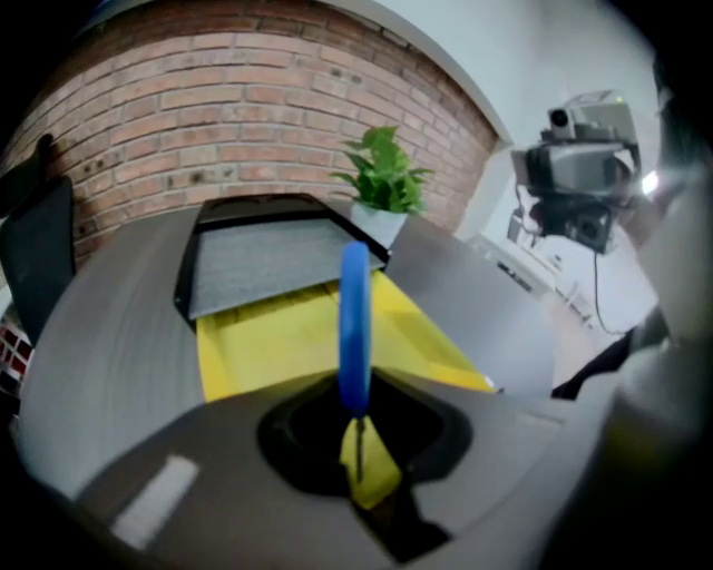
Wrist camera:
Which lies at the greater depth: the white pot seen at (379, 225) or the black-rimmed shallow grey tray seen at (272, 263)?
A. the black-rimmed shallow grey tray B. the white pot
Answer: B.
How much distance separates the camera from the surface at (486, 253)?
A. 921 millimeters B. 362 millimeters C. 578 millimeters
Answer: A.
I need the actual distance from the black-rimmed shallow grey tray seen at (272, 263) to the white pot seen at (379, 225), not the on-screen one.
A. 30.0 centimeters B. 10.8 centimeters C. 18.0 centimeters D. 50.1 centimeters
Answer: C.
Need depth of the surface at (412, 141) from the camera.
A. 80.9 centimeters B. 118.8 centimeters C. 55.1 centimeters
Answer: C.
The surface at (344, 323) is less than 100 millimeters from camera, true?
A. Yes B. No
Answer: A.
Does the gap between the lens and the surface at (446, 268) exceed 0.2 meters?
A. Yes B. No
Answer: A.
